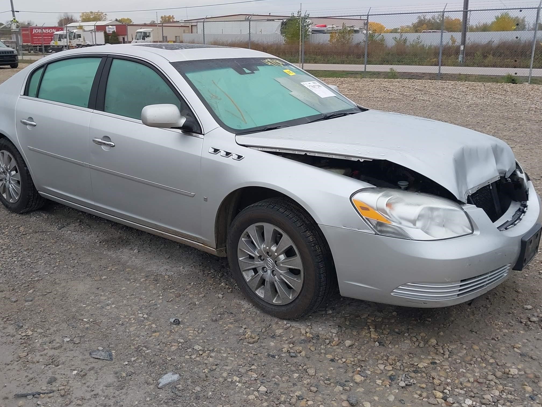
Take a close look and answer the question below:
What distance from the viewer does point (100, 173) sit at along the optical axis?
13.5 feet

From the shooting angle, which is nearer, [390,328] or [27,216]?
[390,328]

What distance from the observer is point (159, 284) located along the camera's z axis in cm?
387

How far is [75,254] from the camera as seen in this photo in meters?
4.36

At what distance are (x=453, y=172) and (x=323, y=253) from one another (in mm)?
857

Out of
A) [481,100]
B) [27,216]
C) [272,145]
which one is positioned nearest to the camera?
[272,145]

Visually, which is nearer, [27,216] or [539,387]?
[539,387]

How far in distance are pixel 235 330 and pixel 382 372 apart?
36.0 inches

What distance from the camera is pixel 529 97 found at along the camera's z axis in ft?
38.3

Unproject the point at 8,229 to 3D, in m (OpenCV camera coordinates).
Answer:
(-2.43, 0.24, 4.87)

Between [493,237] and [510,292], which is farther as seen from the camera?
[510,292]

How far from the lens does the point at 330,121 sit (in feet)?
12.8

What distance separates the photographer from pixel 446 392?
107 inches

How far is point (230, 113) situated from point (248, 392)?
184cm

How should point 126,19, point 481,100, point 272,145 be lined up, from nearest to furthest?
1. point 272,145
2. point 481,100
3. point 126,19

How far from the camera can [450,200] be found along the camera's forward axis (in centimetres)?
298

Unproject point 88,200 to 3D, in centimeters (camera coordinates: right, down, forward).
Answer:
(-151, -3, 437)

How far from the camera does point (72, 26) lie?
53410 millimetres

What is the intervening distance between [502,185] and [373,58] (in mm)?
17261

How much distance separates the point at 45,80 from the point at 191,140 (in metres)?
2.03

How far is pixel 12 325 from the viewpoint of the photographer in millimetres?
3336

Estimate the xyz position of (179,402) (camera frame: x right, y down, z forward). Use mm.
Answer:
(-454, 985, 2657)

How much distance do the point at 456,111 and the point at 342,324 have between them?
8.48 metres
